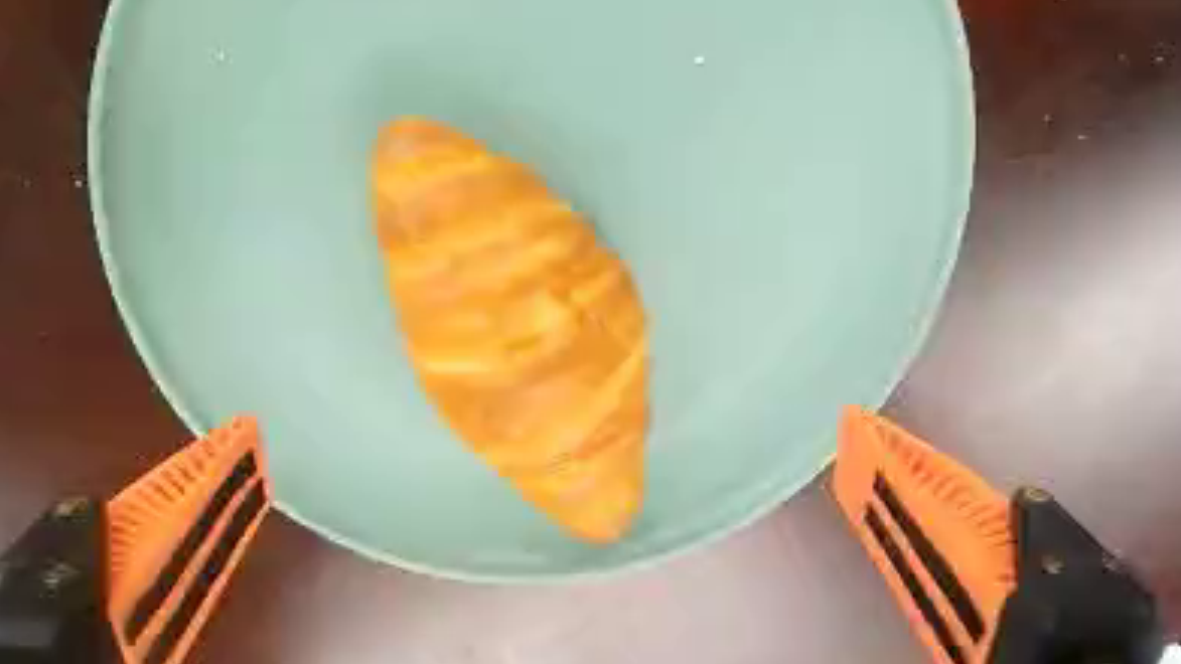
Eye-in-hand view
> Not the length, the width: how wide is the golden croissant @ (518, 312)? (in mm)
Roughly 64 millimeters
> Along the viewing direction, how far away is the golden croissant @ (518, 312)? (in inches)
Roughly 7.5 inches
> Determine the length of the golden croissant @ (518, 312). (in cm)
Roughly 11.9 centimeters
